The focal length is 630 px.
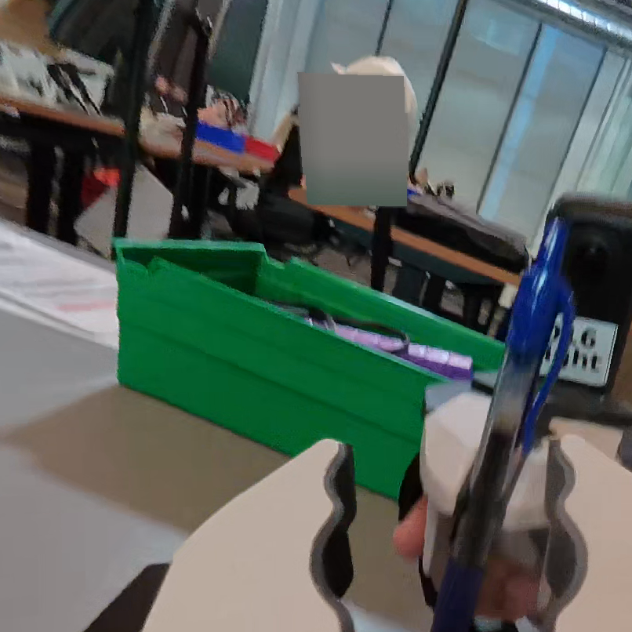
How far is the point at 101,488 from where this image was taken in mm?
371

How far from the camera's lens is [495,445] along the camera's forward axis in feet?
0.49

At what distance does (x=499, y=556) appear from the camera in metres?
0.23

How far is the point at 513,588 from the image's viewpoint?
0.757ft

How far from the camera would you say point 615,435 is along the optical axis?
8.52 inches

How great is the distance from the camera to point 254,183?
470.1cm

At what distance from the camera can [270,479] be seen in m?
0.11

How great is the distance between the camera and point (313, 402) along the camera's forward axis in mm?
450
